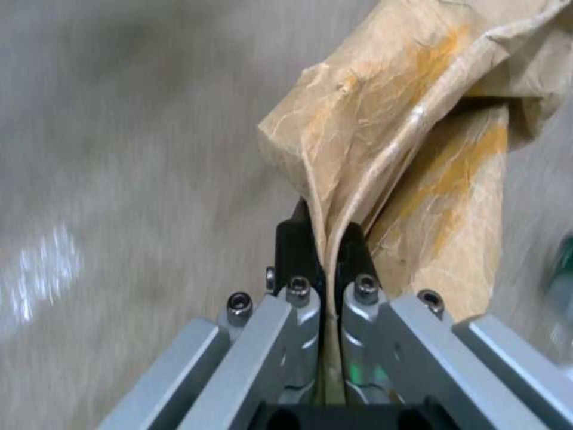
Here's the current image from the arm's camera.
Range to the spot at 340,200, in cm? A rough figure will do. It's 12cm away.
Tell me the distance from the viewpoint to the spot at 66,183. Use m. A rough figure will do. Approximately 0.32m.
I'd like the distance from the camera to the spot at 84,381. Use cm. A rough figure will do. Roughly 24cm.
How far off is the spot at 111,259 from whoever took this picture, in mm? Roughly 289mm from the viewpoint.
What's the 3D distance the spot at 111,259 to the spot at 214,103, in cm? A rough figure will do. Around 20cm.
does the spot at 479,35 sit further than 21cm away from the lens no
